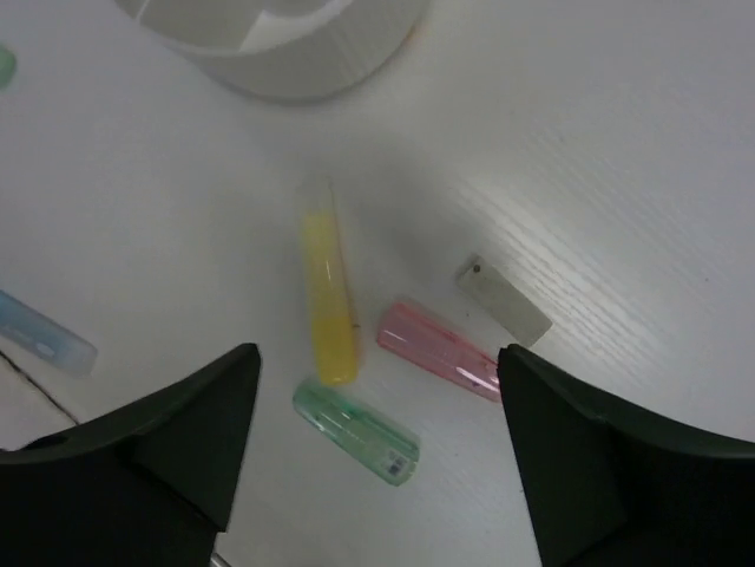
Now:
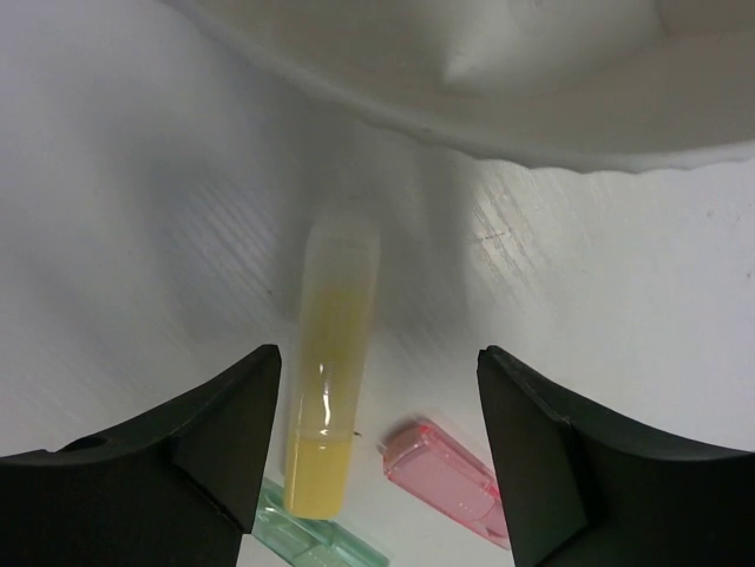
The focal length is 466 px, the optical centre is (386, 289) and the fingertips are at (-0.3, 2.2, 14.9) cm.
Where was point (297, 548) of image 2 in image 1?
[338, 426]
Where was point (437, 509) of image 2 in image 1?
[425, 369]
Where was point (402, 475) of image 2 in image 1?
[390, 341]
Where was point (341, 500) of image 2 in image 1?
[357, 377]
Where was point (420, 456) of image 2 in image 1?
[399, 321]
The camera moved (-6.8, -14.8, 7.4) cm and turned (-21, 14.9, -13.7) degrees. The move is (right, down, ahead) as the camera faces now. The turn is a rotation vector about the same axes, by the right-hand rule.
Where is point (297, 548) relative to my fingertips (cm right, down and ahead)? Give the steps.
Same point in image 1: (338, 426)
Lens distortion: small
Without the rotation = (338, 426) rotated by (21, -14.9, 13.7) degrees = (201, 224)
Shift in y = 224 - 548 = -324 px
Pixels from centre = 224 - 289 = -65 px
Depth = (focal length * move down - pixels from centre * move ahead) / shift = (466 * (-14.8) - (-65) * 7.4) / (-324) = (-6896.8 - (-481)) / (-324) = -6415.8 / (-324) = 19.8 cm
Right of the camera = (x - centre x) * depth / focal length = (297 - 386) * 19.8 / 466 = -3.8 cm
Down from the camera = (y - centre y) * depth / focal length = (548 - 289) * 19.8 / 466 = 11.0 cm
From the fingertips = (right, down, depth) - fingertips = (-3.8, 11.0, 19.8) - (-0.3, 2.2, 14.9) = (-3.5, 8.8, 4.9) cm
If I closed now, would that point be between the fingertips? no
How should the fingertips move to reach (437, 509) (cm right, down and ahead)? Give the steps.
Same point in image 1: (425, 369)
Lens distortion: small
Without the rotation = (425, 369) rotated by (21, -14.9, 13.7) degrees = (303, 189)
Shift in y = 189 - 509 = -320 px
Pixels from centre = 189 - 289 = -100 px
Depth = (focal length * move down - pixels from centre * move ahead) / shift = (466 * (-14.8) - (-100) * 7.4) / (-320) = (-6896.8 - (-740)) / (-320) = -6156.8 / (-320) = 19.2 cm
Right of the camera = (x - centre x) * depth / focal length = (437 - 386) * 19.2 / 466 = 2.1 cm
Down from the camera = (y - centre y) * depth / focal length = (509 - 289) * 19.2 / 466 = 9.1 cm
From the fingertips = (right, down, depth) - fingertips = (2.1, 9.1, 19.2) - (-0.3, 2.2, 14.9) = (2.4, 6.9, 4.3) cm
If I closed now, would that point be between the fingertips? no
